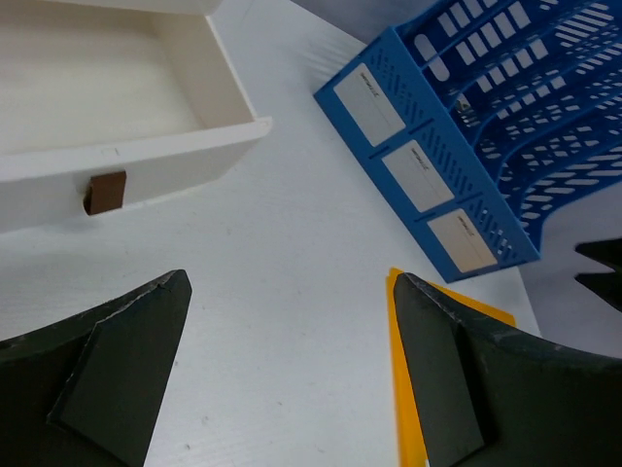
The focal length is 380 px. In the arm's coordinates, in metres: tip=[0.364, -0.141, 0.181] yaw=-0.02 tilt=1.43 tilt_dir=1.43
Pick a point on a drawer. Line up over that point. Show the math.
Drawer: pixel (117, 88)
Spot straight below the gripper: (146, 349)
Offset right in the image ≈ -0.069 m
Offset up in the image ≈ 0.201 m
Image right, in the arm's axes = (cos(yaw), sin(yaw)) = (cos(-0.02), sin(-0.02)) = (1.000, -0.020)
Image up, in the arm's axes = (-sin(yaw), cos(yaw)) = (0.020, 1.000)
Move = offset right * image right + offset up * image up = -0.069 * (1.000, -0.020) + 0.201 * (0.020, 1.000) = (-0.065, 0.202) m
Goal = tip + move = (0.364, -0.141) + (-0.065, 0.202) = (0.299, 0.061) m
Length of the move = sqrt((-0.065)^2 + 0.202^2) = 0.212 m
Lined up already (within 0.02 m)? 0.212 >= 0.02, so no
